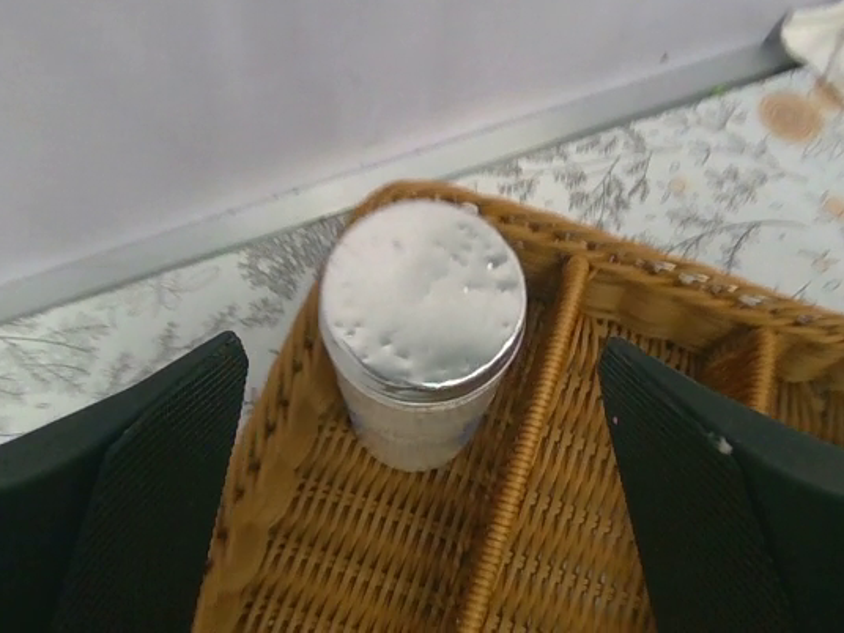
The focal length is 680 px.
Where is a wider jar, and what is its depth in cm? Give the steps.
Pixel: (424, 301)
Edge pixels: (322, 336), (521, 336)
Apparent size = 521 - 322 = 199 px
Actual size ~ 5.4 cm
Depth = focal length * actual size / apparent size = 680 * 5.4 / 199 = 18.5 cm
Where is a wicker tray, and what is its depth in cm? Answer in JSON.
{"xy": [484, 545], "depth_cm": 25.4}
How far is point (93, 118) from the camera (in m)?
0.290
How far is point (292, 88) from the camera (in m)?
0.323
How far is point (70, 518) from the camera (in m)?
0.075
